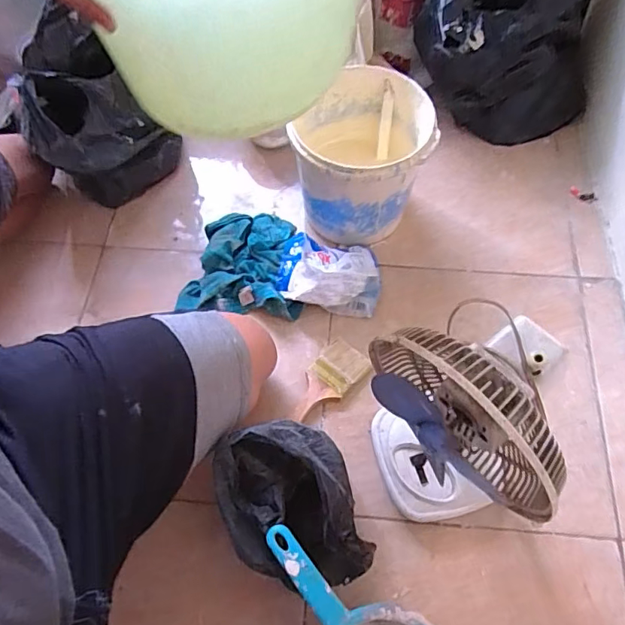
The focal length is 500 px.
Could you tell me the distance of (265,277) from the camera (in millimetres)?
818

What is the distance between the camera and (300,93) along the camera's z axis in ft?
1.72

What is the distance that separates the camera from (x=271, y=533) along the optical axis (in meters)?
0.55

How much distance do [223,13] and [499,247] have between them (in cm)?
62.2

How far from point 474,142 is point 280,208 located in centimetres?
39.8

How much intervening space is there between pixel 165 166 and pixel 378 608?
30.42 inches

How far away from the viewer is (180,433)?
0.55 metres

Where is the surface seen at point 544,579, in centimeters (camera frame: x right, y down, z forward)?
(29.4, 33.8, 62.1)

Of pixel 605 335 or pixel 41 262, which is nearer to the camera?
pixel 605 335

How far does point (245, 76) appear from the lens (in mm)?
473

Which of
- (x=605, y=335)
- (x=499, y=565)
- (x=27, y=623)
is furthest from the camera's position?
(x=605, y=335)

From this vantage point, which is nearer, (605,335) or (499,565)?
(499,565)

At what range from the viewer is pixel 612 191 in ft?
2.80

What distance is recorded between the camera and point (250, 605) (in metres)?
0.62

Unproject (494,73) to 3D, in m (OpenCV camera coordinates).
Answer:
(0.307, -0.403, 0.858)

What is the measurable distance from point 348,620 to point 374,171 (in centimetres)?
53.9

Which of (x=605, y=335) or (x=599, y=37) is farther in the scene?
(x=599, y=37)

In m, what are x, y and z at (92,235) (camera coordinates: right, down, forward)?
(-0.382, -0.134, 0.882)

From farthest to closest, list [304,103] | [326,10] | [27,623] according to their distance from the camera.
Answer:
1. [304,103]
2. [326,10]
3. [27,623]

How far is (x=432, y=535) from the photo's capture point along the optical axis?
2.119 ft

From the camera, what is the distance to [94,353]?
0.52 m

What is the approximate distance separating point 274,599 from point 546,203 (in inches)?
30.57

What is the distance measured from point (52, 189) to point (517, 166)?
86.2 cm
